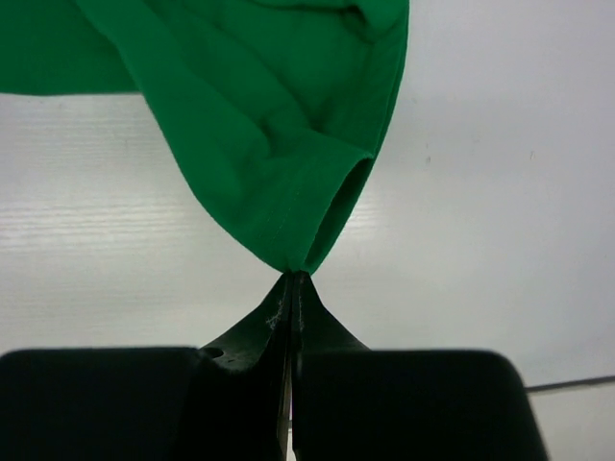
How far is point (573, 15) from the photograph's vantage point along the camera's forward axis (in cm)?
27.1

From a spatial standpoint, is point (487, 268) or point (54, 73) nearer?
point (54, 73)

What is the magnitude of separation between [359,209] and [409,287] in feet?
0.284

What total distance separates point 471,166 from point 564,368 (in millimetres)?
267

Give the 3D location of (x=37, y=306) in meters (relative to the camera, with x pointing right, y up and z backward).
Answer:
(-0.191, -0.052, -0.264)

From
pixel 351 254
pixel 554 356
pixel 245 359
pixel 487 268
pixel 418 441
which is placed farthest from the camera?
pixel 554 356

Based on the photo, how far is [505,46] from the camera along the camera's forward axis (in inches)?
10.58

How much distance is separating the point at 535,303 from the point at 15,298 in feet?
1.417

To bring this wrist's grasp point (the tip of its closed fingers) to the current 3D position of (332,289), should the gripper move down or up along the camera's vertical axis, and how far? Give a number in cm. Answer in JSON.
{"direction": "down", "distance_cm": 2.6}

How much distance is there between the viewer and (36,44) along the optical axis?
0.687ft

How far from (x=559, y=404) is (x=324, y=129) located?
1.303 feet

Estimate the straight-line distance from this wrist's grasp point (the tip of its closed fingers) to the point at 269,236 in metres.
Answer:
0.046

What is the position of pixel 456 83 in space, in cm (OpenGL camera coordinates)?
(10.6, 10.8, -27.1)

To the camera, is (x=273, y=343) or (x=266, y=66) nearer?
(x=273, y=343)

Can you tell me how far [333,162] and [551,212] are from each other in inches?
9.15

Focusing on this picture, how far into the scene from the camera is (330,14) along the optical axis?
0.781 feet

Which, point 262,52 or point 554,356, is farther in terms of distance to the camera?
point 554,356

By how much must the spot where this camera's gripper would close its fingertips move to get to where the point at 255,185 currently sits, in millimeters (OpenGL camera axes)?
(-25, 45, -60)

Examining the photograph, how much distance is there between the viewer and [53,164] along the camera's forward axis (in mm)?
236

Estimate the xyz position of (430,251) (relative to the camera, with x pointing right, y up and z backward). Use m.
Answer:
(0.101, -0.015, -0.316)

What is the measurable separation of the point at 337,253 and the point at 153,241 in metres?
0.136

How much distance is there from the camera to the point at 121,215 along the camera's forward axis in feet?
0.837

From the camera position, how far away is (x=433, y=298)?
13.13 inches

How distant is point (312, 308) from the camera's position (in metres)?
0.106

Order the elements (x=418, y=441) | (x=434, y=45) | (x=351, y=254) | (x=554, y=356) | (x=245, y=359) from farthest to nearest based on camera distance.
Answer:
(x=554, y=356), (x=351, y=254), (x=434, y=45), (x=245, y=359), (x=418, y=441)

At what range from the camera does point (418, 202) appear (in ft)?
0.978

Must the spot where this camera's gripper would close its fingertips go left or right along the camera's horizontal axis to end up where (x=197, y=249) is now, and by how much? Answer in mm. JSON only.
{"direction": "left", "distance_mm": 76}
